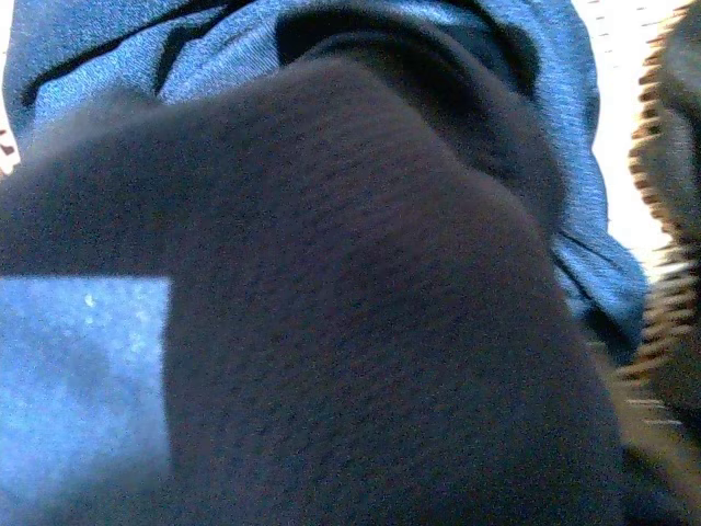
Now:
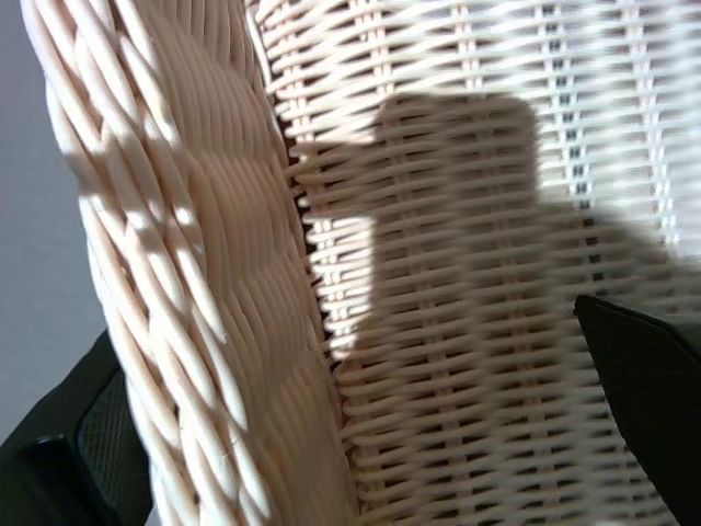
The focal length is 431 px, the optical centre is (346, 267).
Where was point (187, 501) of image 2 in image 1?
out of view
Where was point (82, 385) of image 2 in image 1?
on the gripper
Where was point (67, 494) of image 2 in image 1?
out of view
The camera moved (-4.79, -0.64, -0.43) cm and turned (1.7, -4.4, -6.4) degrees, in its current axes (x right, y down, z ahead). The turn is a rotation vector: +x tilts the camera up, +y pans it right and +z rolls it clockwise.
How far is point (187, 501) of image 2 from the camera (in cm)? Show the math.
In image 1: out of view, so can't triangulate
Depth by eye ≈ 6.6 cm
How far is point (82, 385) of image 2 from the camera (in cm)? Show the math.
In image 1: it moves with the camera, so can't triangulate
Depth by eye ≈ 7.1 cm
